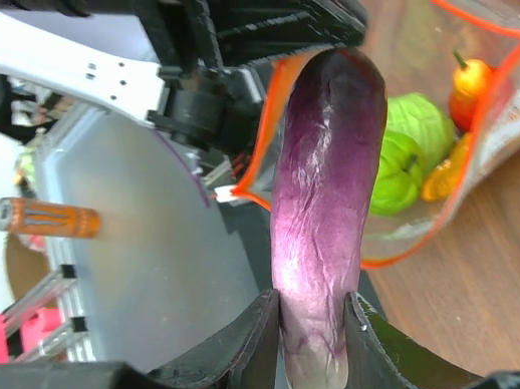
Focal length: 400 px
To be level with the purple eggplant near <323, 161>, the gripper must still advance 3 centimeters.
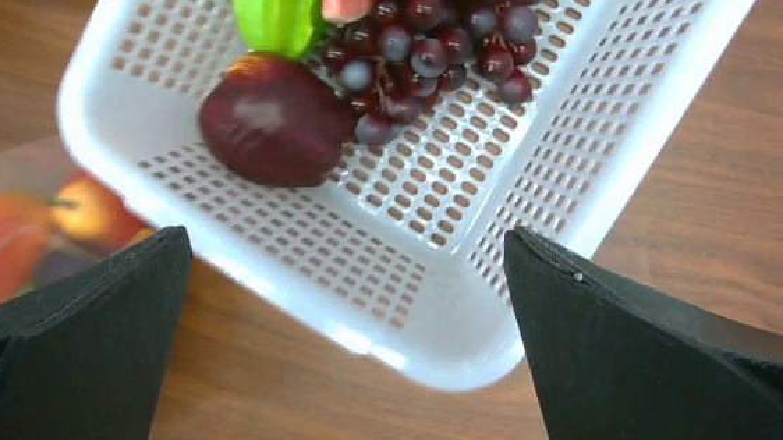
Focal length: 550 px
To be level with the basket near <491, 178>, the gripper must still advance 13 centimeters.
